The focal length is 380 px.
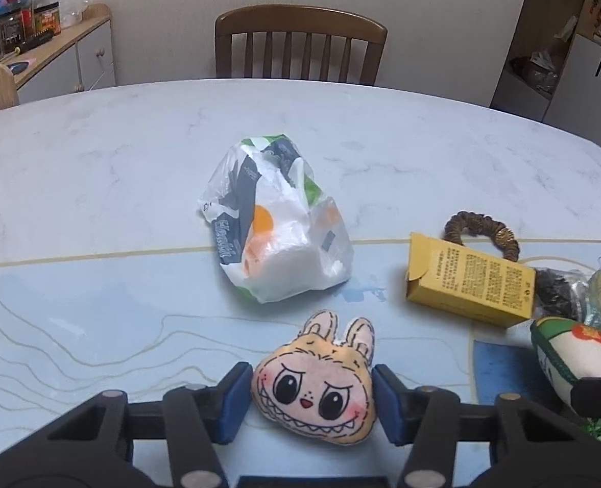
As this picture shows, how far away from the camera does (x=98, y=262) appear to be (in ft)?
0.703

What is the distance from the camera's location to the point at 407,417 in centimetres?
9.7

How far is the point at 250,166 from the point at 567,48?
2.845 metres

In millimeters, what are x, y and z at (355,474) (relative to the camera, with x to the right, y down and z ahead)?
(23, 98, 141)

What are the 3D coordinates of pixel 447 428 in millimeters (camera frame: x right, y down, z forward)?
(33, 41, 74)

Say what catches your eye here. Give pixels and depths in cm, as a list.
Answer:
- printed plastic bag [272, 241]: 17.8 cm

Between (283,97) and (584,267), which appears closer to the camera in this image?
(584,267)

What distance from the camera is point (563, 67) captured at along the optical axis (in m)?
1.934

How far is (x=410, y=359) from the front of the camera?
0.187 m

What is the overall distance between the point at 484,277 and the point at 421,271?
37mm

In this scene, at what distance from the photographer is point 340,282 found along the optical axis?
21.1 cm

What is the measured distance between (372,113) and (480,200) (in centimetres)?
16.9

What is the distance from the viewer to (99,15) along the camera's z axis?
0.786 m

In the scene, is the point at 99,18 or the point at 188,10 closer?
the point at 99,18

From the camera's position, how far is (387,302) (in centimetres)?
21.3

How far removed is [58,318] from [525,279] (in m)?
0.266

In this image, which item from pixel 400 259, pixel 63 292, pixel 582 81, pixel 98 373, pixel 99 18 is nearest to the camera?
pixel 98 373

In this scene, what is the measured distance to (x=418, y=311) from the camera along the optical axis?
21.1cm
